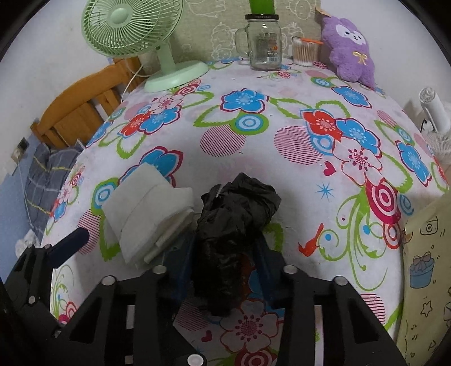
### Depth estimate for the spot at (278,200), please. Report lengths in centimetres.
12.4 cm.

### What is the depth value of the black bag seen at (234,225), in centimetres?
Roughly 9.8 cm from the viewpoint.

### How far is it from the black bag seen at (234,225) over to the flowered tablecloth seen at (282,168), in centimetres?
Approximately 9.1 cm.

### How long would a straight line from the spot at (94,269) to the spot at (89,111) be, in centimetres?
About 73.3 cm, straight-line.

### Between the spot at (91,90) and the flowered tablecloth seen at (282,168), what's closest to the camera?
the flowered tablecloth seen at (282,168)

### I'd like the distance from the camera to the spot at (110,269). Report lengths in centimetres.
Roughly 13.1 cm.

### Estimate, in the real 3D scene, the distance from the spot at (91,90) to the spot at (319,258). Report lengths in centimetres.
Close to 79.6 cm.

